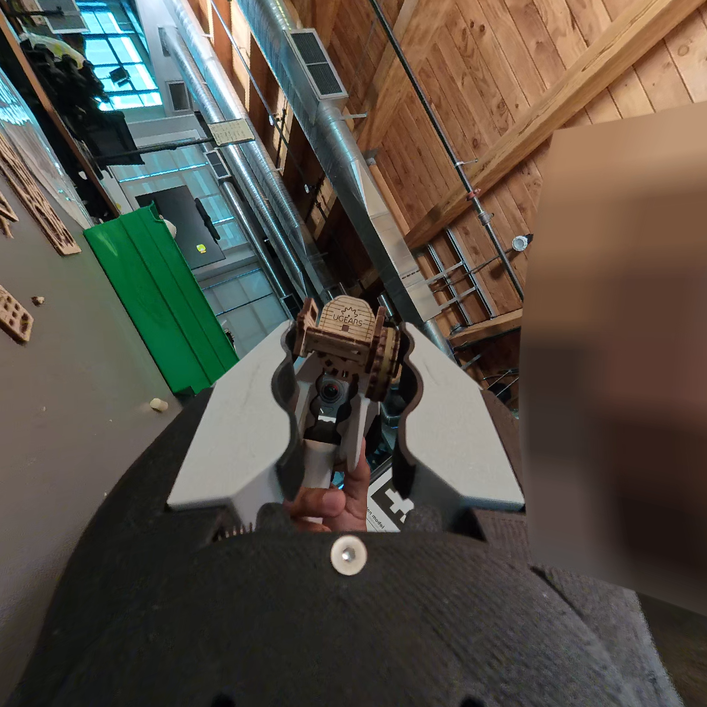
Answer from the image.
From the lens, pixel (350, 493) is about 0.23 m away.
From the lens, pixel (221, 39) is about 4.42 m away.
From the lens, pixel (517, 227) is about 2.61 m away.
From the lens, pixel (322, 328) is about 0.14 m away.
From the lens, pixel (66, 201) is about 0.42 m away.
From the lens, pixel (99, 1) is about 4.98 m away.
